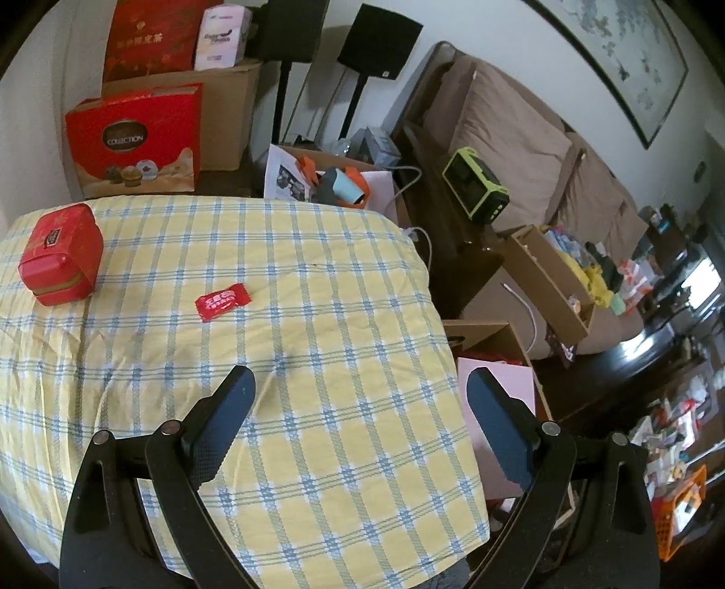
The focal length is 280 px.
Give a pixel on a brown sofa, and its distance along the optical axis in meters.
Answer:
(512,150), 0.708 meters

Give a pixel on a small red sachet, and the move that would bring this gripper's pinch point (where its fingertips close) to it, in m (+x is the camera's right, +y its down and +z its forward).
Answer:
(224, 301), offset (-0.114, -0.026, 0.085)

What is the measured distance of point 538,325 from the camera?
65.8 centimetres

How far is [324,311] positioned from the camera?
246 mm

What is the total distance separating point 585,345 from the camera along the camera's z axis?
30.86 inches

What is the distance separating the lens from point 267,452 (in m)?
0.16

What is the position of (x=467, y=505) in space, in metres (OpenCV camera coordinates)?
(0.090, 0.180, 0.170)

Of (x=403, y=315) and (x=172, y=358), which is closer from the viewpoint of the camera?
(x=172, y=358)

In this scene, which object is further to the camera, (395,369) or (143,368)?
(395,369)

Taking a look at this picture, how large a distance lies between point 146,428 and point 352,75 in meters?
1.04

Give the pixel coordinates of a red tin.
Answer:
[61, 253]

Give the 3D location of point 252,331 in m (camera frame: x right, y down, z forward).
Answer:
(-0.087, 0.032, 0.212)

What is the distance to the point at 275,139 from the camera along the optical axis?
0.75 meters

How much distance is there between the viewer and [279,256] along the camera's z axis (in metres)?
0.27

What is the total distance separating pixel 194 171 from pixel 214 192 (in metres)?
0.07

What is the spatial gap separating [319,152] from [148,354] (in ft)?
2.12

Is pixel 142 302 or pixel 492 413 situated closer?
pixel 492 413

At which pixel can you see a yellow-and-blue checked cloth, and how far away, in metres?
(317, 281), 0.264 metres

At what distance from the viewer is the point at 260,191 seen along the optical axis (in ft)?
1.96

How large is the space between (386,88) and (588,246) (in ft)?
3.65

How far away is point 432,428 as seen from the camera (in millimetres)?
210
